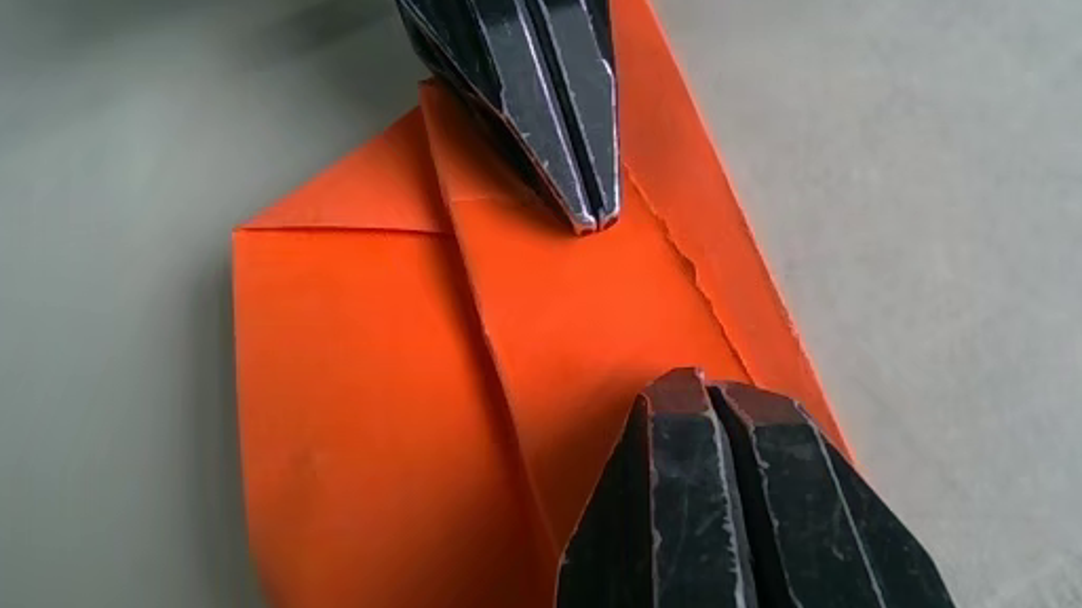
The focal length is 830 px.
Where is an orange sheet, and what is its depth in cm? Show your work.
Position in the image: (446, 355)
Endpoints: (243, 458), (748, 235)
Size in the image = sqrt((748 - 243)**2 + (458 - 235)**2) = 552 px
Real size ~ 7.5 cm
Distance from the camera = focal length * real size / size in the image = 830 * 7.5 / 552 = 11.3 cm
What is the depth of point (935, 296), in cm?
11.0
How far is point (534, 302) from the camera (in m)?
0.12
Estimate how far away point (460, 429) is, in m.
0.11
